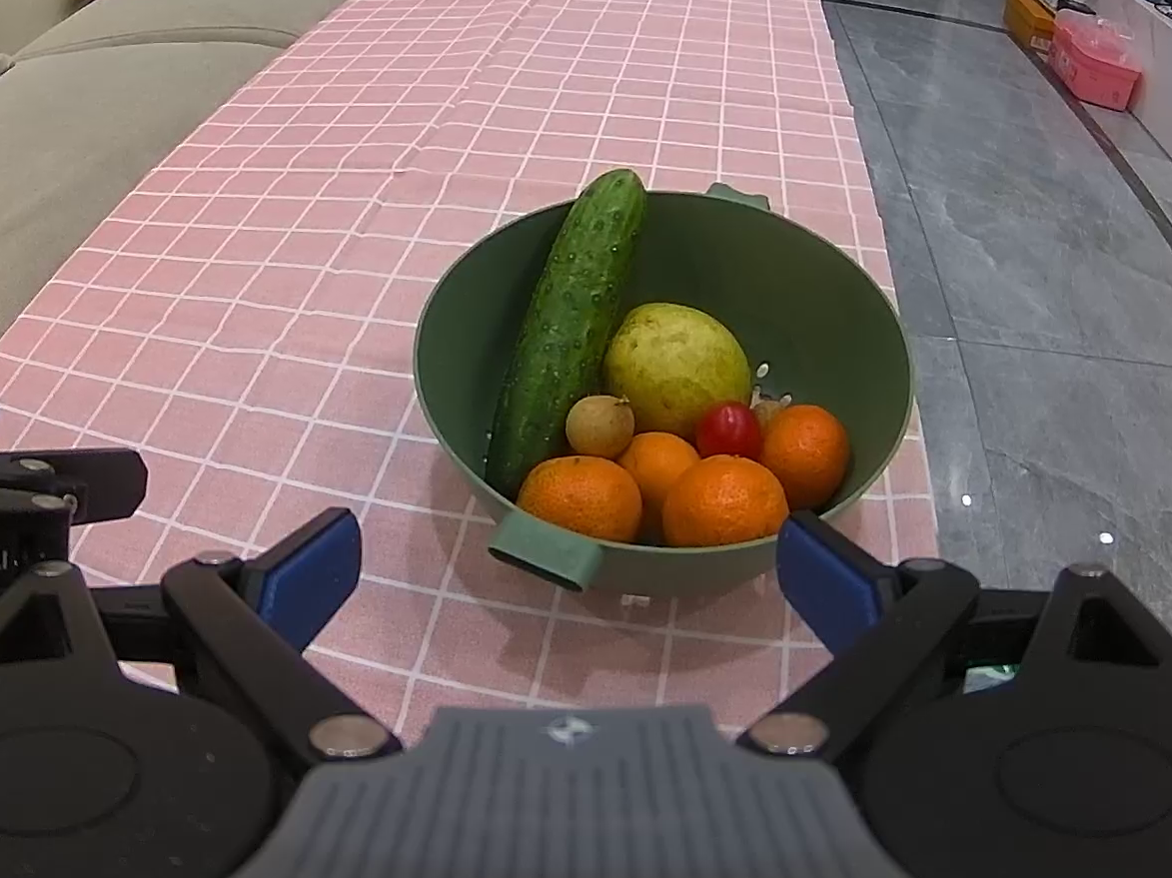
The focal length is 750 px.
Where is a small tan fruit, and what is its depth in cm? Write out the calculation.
Position in the image: (598, 423)
Opposite edges: (566, 427), (634, 427)
Apparent span = 634 - 566 = 68 px
Physical span ≈ 2.7 cm
Depth = focal length · physical span / apparent span = 750 · 2.7 / 68 = 29.8 cm
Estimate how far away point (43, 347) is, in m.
0.409
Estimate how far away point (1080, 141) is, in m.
1.441
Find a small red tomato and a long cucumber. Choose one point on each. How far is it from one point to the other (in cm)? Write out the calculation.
Small red tomato: at (728, 427), depth ≈ 29.1 cm
Long cucumber: at (575, 326), depth ≈ 31.1 cm
Difference across the image ≈ 7.3 cm
Depth difference = 31.1 - 29.1 = 2.0 cm
Distance = √(difference across the image² + depth difference²) = √(7.3² + 2.0²) = 7.6 cm
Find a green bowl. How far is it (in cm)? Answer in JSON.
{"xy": [841, 310], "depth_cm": 32.4}
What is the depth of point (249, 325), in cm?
41.8
